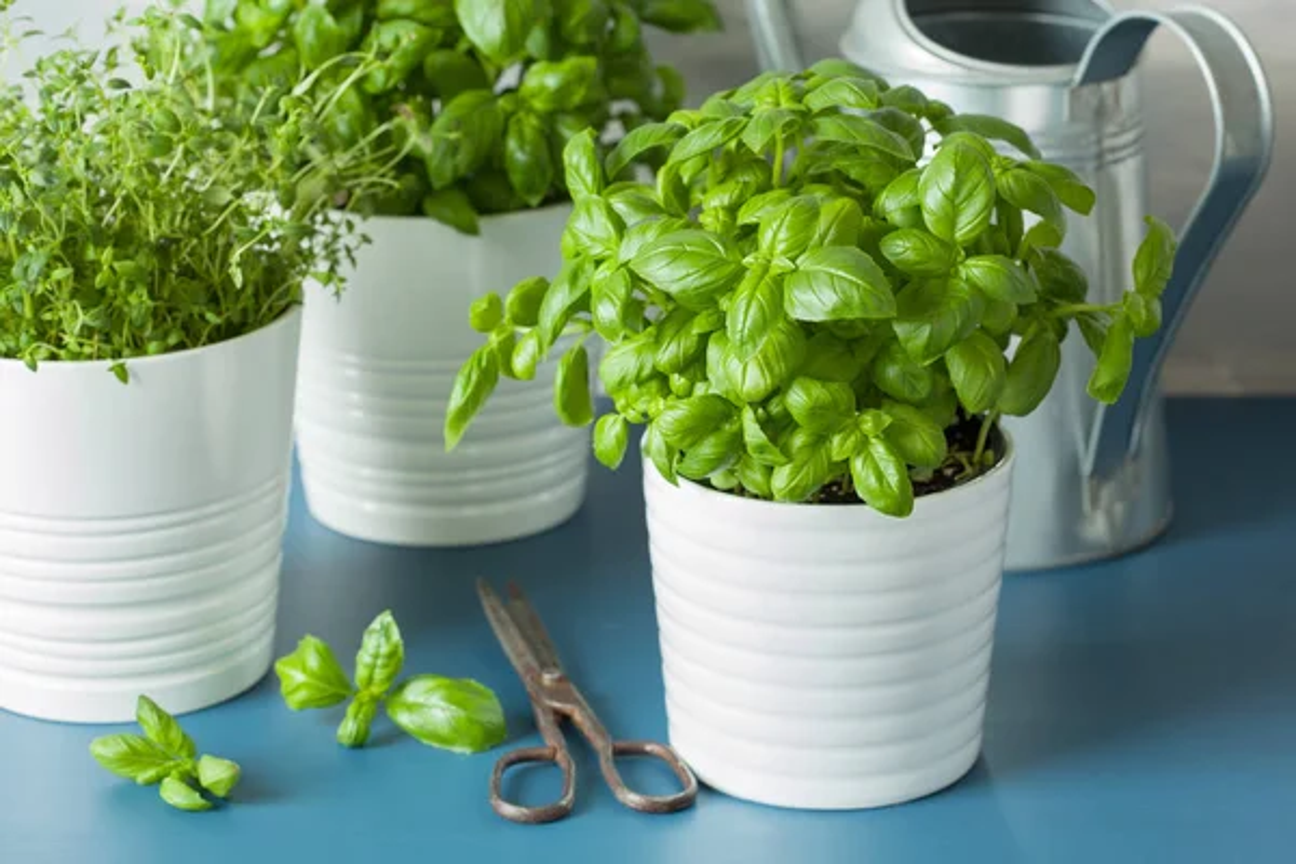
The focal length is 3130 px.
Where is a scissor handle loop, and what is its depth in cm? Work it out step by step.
Position in the image: (642, 798)
Opposite edges: (599, 754), (696, 798)
Span in pixels = √((696 − 599)² + (798 − 754)²) = 107 px
Physical span ≈ 3.7 cm
Depth = focal length × physical span ÷ span in pixels = 3130 × 3.7 ÷ 107 = 108.2 cm
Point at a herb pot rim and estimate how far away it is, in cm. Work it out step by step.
Position in the image: (852, 506)
Opposite edges: (644, 471), (1011, 467)
Span in pixels = √((1011 − 644)² + (471 − 467)²) = 367 px
Physical span ≈ 12.3 cm
Depth = focal length × physical span ÷ span in pixels = 3130 × 12.3 ÷ 367 = 104.9 cm
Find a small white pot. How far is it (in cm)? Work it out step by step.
Position in the image: (826, 638)
Opposite edges: (662, 629), (990, 646)
Span in pixels = √((990 − 662)² + (646 − 629)²) = 328 px
Physical span ≈ 11.1 cm
Depth = focal length × physical span ÷ span in pixels = 3130 × 11.1 ÷ 328 = 105.9 cm
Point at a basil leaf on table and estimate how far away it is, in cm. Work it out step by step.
Position in the image: (448, 713)
Opposite edges: (387, 696), (506, 731)
Span in pixels = √((506 − 387)² + (731 − 696)²) = 124 px
Physical span ≈ 4.4 cm
Depth = focal length × physical span ÷ span in pixels = 3130 × 4.4 ÷ 124 = 111.1 cm
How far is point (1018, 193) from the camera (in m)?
1.03
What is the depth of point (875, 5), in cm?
126.3
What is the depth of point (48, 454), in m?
1.11
